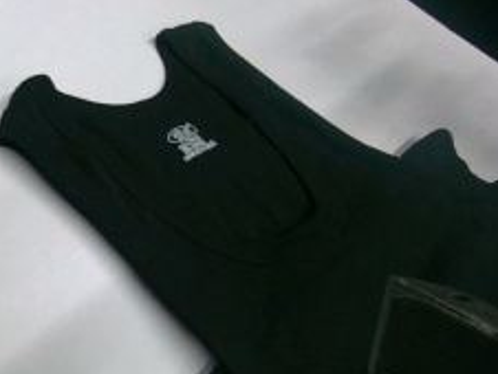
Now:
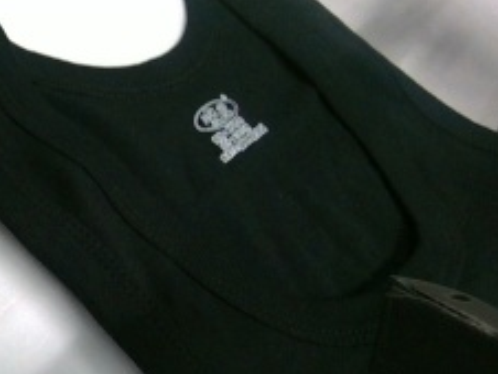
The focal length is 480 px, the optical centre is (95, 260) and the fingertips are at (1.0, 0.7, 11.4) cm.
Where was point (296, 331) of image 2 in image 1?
[228, 255]
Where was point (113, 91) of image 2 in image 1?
[117, 118]
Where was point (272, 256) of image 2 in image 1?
[216, 215]
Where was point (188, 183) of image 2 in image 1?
[162, 171]
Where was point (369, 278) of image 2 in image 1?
[280, 231]
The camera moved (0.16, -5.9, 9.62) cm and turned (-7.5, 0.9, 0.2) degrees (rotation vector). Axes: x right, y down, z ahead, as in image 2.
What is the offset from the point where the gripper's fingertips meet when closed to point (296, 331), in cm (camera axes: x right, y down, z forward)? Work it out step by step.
Match in image 1: (228, 255)
Lens distortion: small
Corrected for the turn = (228, 255) rotated by (7.5, -0.9, -0.2) degrees = (221, 191)
Disparity in y = 191 − 331 = -140 px
Pixels from centre = 191 − 260 = -69 px
Depth = (focal length × move down − pixels from centre × move ahead) / disparity = (480 × (-5.9) − (-69) × 9.62) / (-140) = (-2832 − (-663.78)) / (-140) = -2168.22 / (-140) = 15.5 cm
Right of the camera = (x − centre x) × depth / focal length = (296 − 95) × 15.5 / 480 = 6.5 cm
Down from the camera = (y − centre y) × depth / focal length = (331 − 260) × 15.5 / 480 = 2.3 cm
From the fingertips = (right, down, depth) − fingertips = (6.5, 2.3, 15.5) − (1.0, 0.7, 11.4) = (5.5, 1.6, 4.1) cm
Would closing now pinch that exact spot? no
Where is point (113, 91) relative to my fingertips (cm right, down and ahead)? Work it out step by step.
Match in image 1: (117, 118)
Lens distortion: small
Corrected for the turn = (117, 118) rotated by (7.5, -0.9, -0.2) degrees = (110, 47)
Disparity in y = 47 − 91 = -44 px
Pixels from centre = 47 − 260 = -213 px
Depth = (focal length × move down − pixels from centre × move ahead) / disparity = (480 × (-5.9) − (-213) × 9.62) / (-44) = (-2832 − (-2049.06)) / (-44) = -782.94 / (-44) = 17.8 cm
Right of the camera = (x − centre x) × depth / focal length = (113 − 95) × 17.8 / 480 = 0.7 cm
Down from the camera = (y − centre y) × depth / focal length = (91 − 260) × 17.8 / 480 = -6.3 cm
From the fingertips = (right, down, depth) − fingertips = (0.7, -6.3, 17.8) − (1.0, 0.7, 11.4) = (-0.3, -7.0, 6.4) cm
Would closing now pinch that exact spot? no
